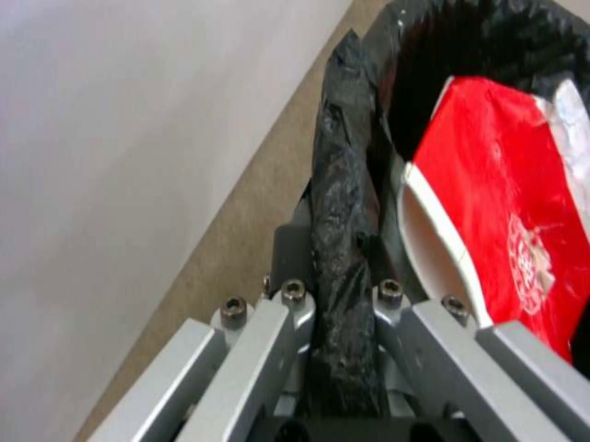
which one is more distant point 209,268 or point 52,226
Reply in plain English.
=> The more distant is point 209,268.
Which is nearer in depth, point 265,225 or point 82,191? Reply in plain English.
=> Point 82,191.
Give me the depth of point 500,52. Reply in plain English.
=> Looks like 15.5 cm.
How far does the camera sit from point 182,306? Reply in plain English.
=> I'd estimate 51.2 cm.
Guess how far point 556,170 is from the lens. Reply in plain English.
=> It's 14.1 cm away.
Judging from the image, how far is point 500,52 from point 52,226? Reply in plain English.
=> Around 33.7 cm, point to point.
